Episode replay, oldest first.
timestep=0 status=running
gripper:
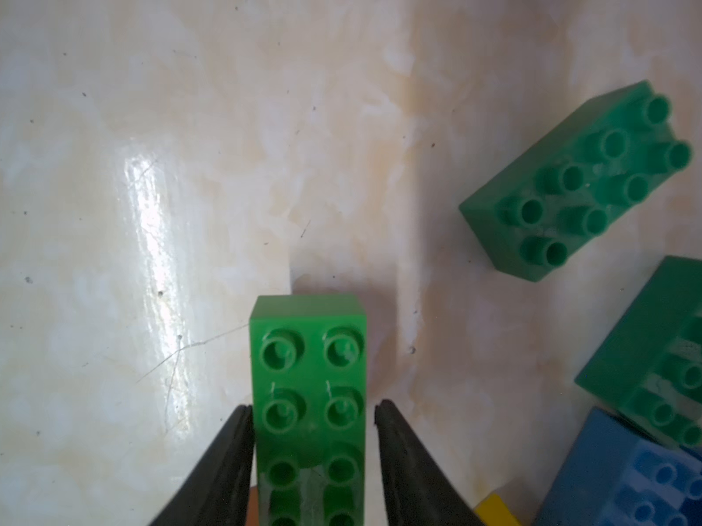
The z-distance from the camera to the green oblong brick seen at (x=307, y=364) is 3.1 in.
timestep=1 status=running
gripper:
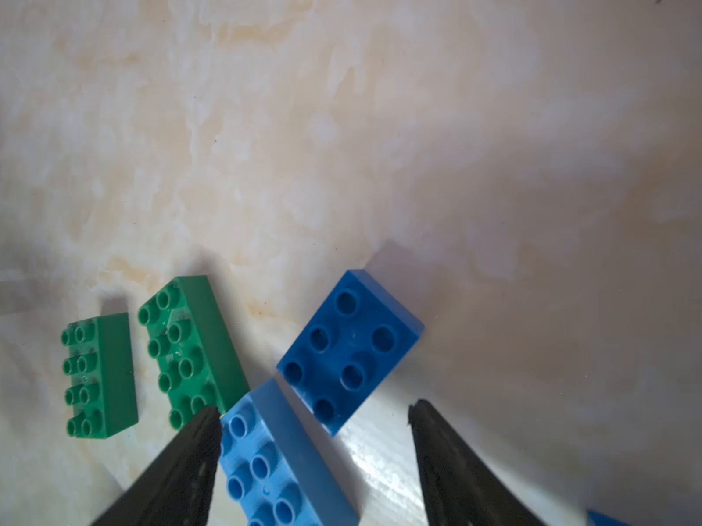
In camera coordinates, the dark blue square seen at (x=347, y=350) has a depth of 4.2 in.
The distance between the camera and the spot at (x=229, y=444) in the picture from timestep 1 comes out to 4.9 in.
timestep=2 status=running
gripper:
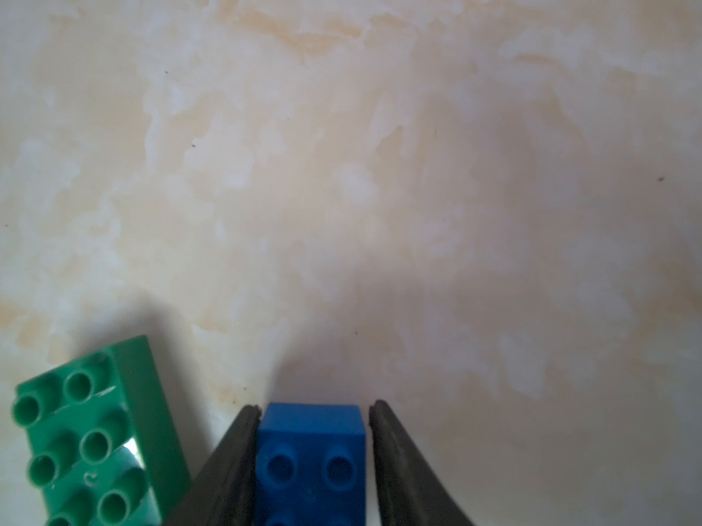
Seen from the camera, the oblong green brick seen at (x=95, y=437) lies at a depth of 3.1 in.
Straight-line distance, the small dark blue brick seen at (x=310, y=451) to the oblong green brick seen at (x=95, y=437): 2.5 in.
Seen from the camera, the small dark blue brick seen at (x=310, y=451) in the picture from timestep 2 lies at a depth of 3.1 in.
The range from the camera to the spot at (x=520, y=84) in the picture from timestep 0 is 4.6 in.
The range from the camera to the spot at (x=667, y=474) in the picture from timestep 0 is 5.2 in.
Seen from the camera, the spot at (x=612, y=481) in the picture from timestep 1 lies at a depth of 4.0 in.
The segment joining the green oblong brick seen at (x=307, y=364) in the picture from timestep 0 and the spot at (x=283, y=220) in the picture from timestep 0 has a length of 2.1 in.
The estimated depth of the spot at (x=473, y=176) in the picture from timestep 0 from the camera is 4.7 in.
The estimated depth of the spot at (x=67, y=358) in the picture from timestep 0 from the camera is 4.0 in.
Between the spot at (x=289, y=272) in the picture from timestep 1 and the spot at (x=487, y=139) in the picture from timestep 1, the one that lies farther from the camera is the spot at (x=289, y=272) in the picture from timestep 1.
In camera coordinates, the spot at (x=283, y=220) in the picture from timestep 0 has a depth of 4.3 in.
